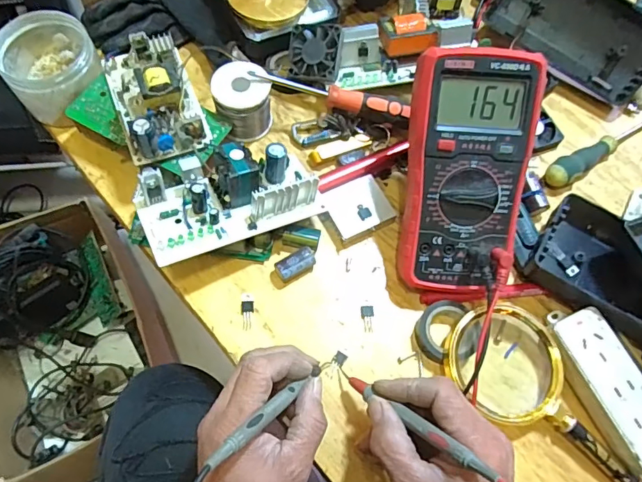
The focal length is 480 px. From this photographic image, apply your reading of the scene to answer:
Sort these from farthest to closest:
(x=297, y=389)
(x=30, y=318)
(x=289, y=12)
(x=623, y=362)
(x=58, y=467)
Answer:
1. (x=30, y=318)
2. (x=58, y=467)
3. (x=289, y=12)
4. (x=623, y=362)
5. (x=297, y=389)

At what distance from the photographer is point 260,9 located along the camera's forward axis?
480 millimetres

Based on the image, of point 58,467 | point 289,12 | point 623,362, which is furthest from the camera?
point 58,467

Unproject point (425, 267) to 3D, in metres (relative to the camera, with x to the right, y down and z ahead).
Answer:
(0.083, 0.021, 0.386)

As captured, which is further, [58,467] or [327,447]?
[58,467]

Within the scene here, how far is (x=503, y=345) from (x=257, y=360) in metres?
0.210

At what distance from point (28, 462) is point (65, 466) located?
0.224ft

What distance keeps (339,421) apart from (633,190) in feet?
1.150

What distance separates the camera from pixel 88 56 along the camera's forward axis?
1.428 ft

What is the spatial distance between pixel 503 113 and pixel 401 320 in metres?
0.180

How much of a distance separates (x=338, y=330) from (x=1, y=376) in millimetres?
672

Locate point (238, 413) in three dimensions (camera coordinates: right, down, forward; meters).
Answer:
(-0.051, 0.108, 0.299)

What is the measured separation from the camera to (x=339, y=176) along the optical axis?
435mm

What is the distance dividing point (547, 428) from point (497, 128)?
234 millimetres

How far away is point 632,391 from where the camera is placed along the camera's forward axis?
0.364 meters

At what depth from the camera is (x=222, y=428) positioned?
0.979 feet

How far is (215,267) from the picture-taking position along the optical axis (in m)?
0.413

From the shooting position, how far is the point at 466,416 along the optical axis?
30.2 cm

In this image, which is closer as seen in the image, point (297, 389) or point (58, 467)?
point (297, 389)

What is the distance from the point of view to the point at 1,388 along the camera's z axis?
753 millimetres

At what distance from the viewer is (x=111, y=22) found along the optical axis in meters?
0.489

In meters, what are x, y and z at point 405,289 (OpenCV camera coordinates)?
(0.072, 0.042, 0.414)
